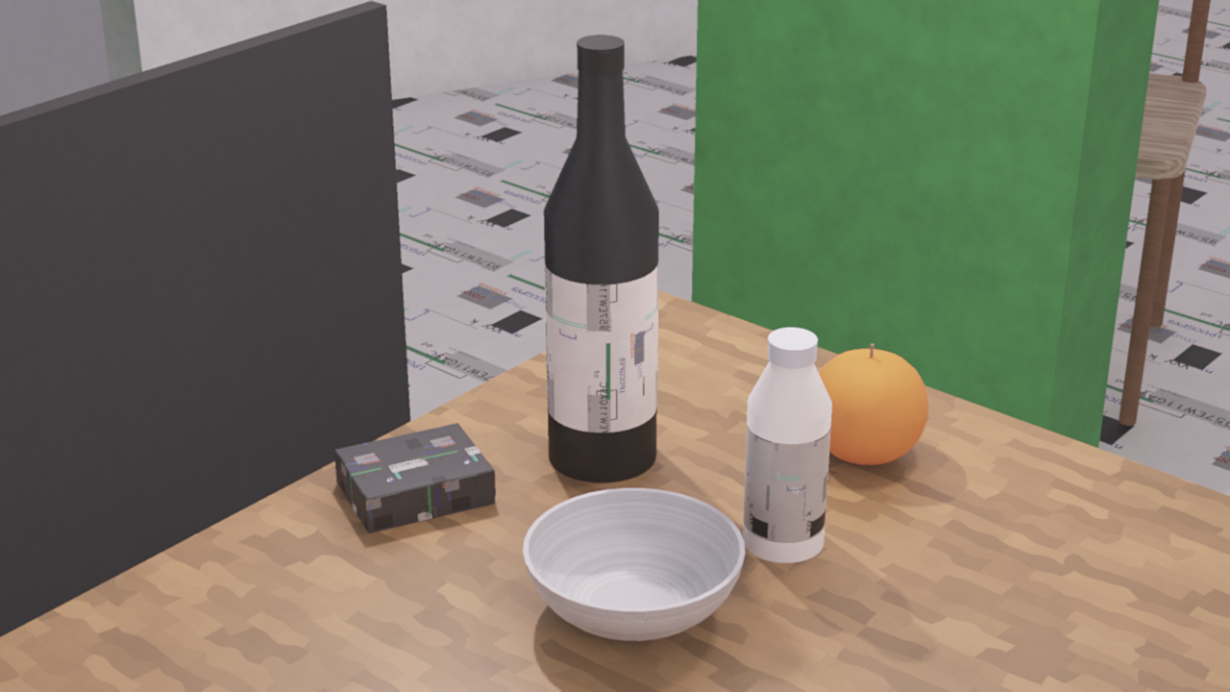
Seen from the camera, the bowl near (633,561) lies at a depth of 1.19 m.
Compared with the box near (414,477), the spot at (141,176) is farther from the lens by 0.28 m.
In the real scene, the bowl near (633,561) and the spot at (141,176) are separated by 0.58 m, point to point.
